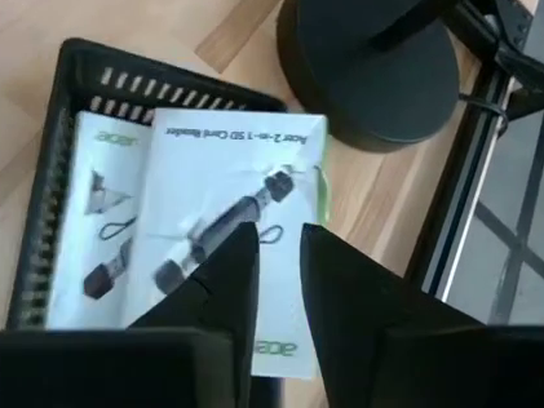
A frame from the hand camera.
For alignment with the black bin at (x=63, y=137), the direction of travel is left.
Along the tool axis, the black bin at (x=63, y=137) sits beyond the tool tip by 8.6 cm.
